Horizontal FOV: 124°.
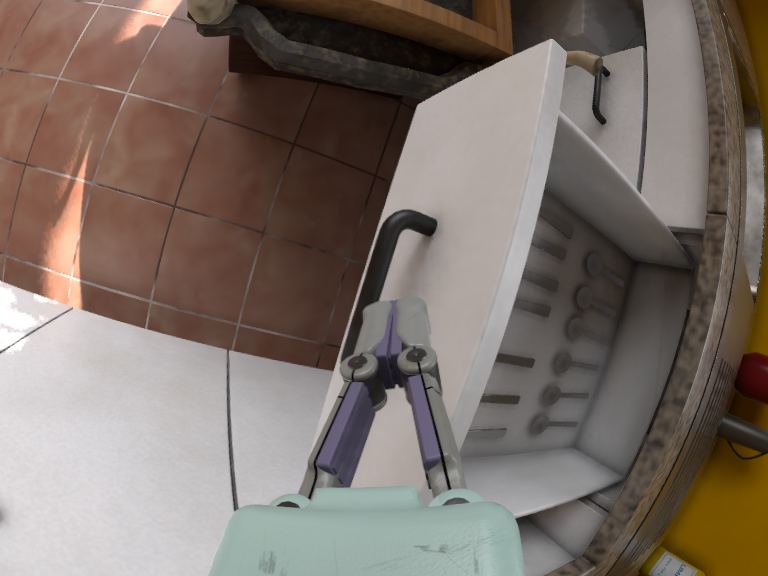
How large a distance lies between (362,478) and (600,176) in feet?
1.047

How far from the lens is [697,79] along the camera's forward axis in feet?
1.008

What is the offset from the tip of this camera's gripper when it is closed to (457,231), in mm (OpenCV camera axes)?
(39, -52, 75)

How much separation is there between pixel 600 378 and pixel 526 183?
462mm

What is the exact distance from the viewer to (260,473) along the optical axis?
37.3cm

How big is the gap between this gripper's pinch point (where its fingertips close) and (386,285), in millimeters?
141

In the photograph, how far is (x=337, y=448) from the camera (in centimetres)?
7.8

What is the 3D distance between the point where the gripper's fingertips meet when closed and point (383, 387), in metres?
0.024

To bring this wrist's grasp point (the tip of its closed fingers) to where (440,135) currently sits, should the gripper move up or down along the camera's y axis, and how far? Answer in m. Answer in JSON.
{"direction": "up", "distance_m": 0.135}

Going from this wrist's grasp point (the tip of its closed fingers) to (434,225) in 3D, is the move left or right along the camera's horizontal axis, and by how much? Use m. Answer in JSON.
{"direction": "right", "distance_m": 0.028}

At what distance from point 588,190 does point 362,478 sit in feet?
1.095

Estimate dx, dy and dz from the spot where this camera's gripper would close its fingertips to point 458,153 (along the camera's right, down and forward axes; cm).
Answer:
(4.6, -10.9, 9.5)

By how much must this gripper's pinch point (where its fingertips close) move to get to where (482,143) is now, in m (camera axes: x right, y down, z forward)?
(0.057, -0.108, 0.073)

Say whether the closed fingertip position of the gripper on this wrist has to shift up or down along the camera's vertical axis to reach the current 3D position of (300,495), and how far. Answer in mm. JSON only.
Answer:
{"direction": "down", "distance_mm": 26}

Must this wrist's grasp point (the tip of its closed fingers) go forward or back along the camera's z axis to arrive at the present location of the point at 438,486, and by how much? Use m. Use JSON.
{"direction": "back", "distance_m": 0.062}

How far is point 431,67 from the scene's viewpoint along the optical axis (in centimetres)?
56.5

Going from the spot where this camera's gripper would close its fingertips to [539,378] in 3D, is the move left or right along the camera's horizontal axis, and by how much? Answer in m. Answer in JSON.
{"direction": "right", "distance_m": 0.191}

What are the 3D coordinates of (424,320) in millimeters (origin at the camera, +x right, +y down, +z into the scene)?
(14, 11, 123)

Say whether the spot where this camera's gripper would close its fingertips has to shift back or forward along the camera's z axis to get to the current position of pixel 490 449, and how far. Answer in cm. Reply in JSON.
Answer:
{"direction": "forward", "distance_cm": 26.4}

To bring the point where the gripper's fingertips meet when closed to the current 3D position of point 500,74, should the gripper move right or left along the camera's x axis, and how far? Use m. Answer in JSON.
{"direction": "right", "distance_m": 0.074}
